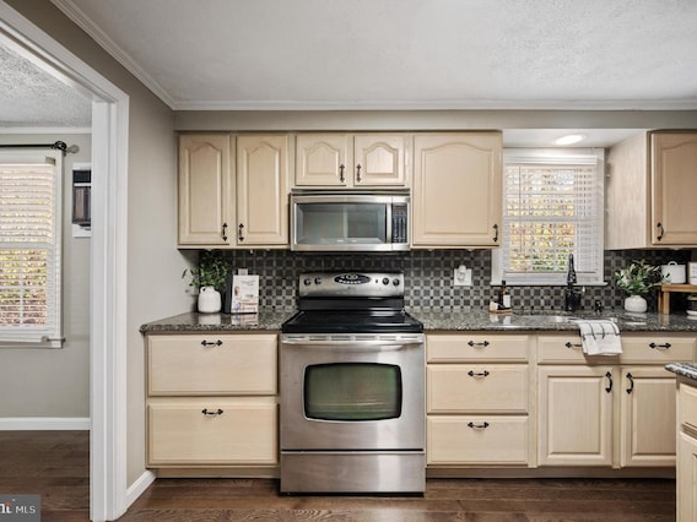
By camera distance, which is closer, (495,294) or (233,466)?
(233,466)

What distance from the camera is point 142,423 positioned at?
2.17 metres

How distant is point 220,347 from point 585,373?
209 cm

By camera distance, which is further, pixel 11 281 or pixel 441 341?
pixel 11 281

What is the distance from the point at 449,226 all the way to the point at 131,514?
2403 millimetres

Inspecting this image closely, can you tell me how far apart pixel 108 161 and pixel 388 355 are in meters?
1.75

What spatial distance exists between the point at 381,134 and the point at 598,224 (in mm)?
1805

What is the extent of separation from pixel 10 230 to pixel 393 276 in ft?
9.67

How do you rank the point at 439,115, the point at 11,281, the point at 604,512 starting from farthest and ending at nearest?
the point at 11,281 > the point at 439,115 > the point at 604,512

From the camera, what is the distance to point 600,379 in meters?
2.20

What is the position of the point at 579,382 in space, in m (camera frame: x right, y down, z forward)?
(1.32, 0.70, 2.20)

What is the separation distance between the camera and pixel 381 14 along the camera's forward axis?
1.61 m

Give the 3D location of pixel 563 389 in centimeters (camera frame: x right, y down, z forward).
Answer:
(123, 73, 220)

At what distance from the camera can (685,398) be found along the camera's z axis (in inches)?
54.6

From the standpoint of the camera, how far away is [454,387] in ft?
7.22

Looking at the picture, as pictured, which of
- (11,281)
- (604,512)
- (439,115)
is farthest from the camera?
(11,281)

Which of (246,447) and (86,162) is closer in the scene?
(246,447)

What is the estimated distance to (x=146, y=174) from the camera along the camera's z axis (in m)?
2.21

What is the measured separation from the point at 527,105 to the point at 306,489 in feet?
8.74

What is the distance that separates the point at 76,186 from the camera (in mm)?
2957

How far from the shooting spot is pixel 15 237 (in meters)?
2.97

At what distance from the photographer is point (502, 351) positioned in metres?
2.21

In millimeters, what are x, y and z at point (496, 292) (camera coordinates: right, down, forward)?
(1102, 233, 2877)
